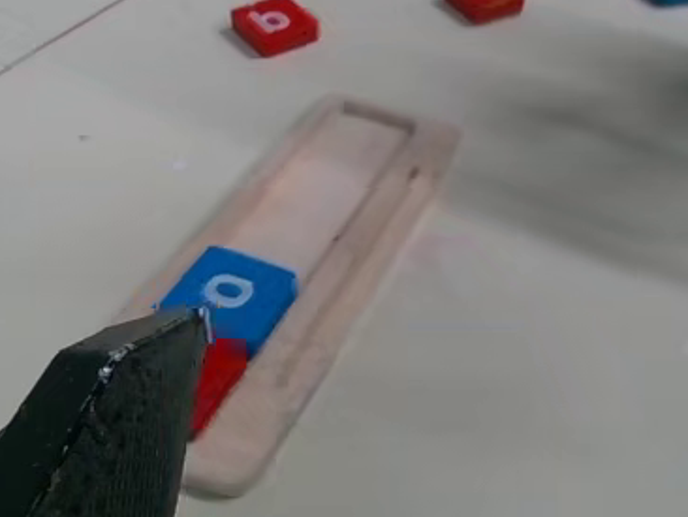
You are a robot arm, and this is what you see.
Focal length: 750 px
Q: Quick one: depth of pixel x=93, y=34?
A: 35.4 centimeters
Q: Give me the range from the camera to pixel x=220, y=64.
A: 33.8 centimeters
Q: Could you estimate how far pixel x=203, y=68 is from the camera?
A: 33.6 centimeters
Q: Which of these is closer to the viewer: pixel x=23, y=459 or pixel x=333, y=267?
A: pixel x=23, y=459
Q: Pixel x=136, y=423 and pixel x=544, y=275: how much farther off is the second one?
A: 16.9 centimeters
